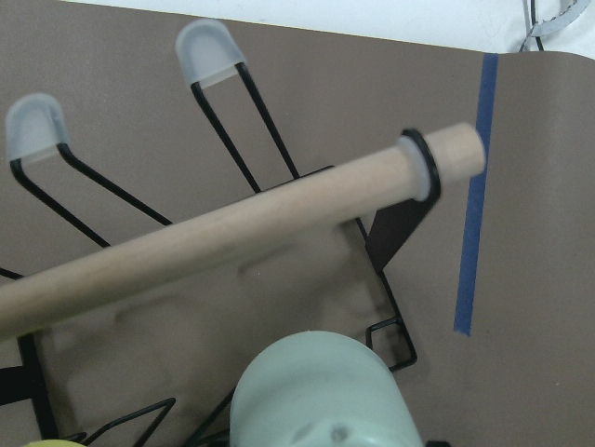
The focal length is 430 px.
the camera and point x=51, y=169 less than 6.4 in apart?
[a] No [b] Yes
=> a
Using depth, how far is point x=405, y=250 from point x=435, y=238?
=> 0.8 in
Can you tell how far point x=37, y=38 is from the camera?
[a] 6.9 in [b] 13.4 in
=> b
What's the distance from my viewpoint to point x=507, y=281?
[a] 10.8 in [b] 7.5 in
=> a
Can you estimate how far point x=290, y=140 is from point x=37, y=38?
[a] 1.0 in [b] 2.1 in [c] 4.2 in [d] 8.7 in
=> d
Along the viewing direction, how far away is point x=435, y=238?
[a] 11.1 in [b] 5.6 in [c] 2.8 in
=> a
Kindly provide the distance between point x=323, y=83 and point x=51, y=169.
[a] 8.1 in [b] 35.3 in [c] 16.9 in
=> a
